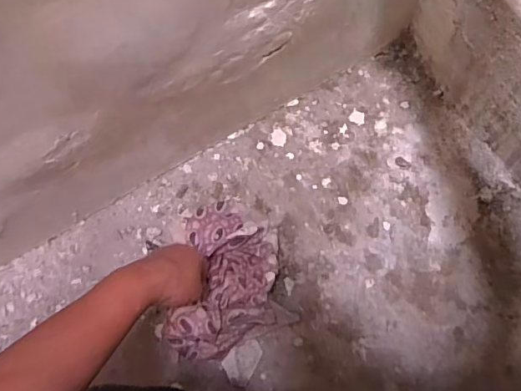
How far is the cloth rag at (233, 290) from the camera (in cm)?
62.2
